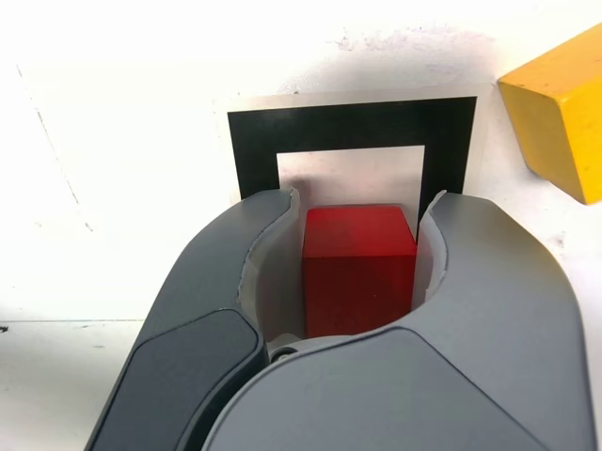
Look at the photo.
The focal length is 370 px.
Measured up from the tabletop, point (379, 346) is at 10.5cm.
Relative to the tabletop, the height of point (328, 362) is 10.8cm.
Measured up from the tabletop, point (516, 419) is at 11.7cm.
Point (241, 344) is 10.0cm above the tabletop.
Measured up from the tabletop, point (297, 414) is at 11.6cm.
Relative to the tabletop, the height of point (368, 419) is 11.7cm.
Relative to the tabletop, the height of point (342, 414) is 11.6cm.
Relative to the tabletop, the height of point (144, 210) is 0.0cm.
